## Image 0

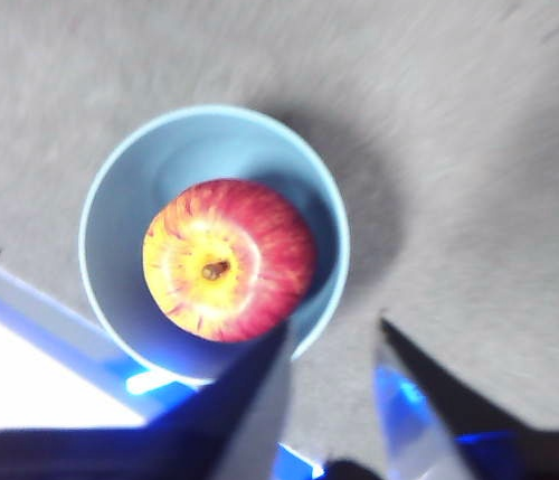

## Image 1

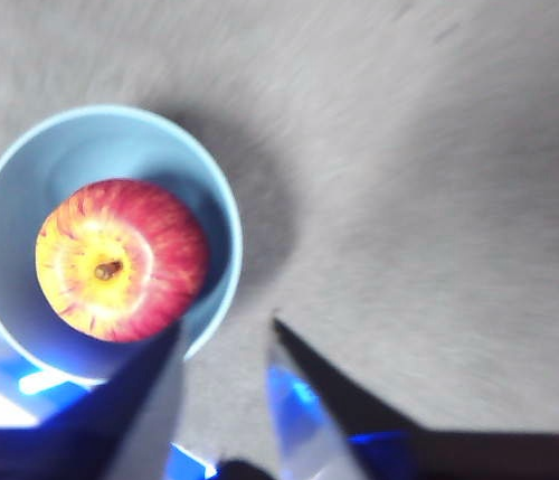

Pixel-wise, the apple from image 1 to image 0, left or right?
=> right
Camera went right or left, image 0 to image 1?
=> right
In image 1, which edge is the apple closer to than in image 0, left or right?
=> left
